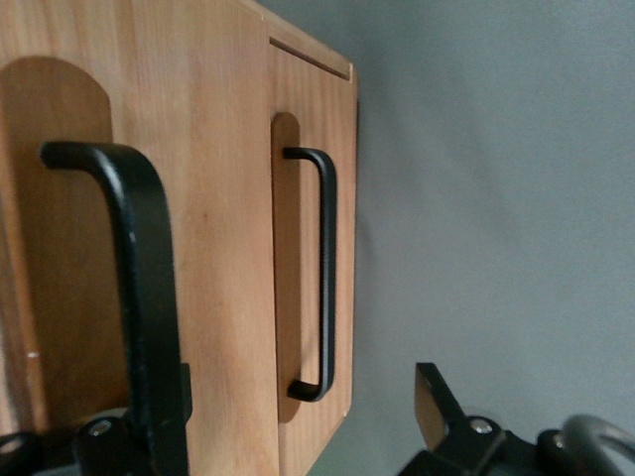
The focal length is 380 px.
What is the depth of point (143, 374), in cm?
9.2
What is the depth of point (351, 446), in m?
0.418
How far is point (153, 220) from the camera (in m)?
0.092
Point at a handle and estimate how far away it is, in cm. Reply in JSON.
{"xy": [126, 178], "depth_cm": 8.9}
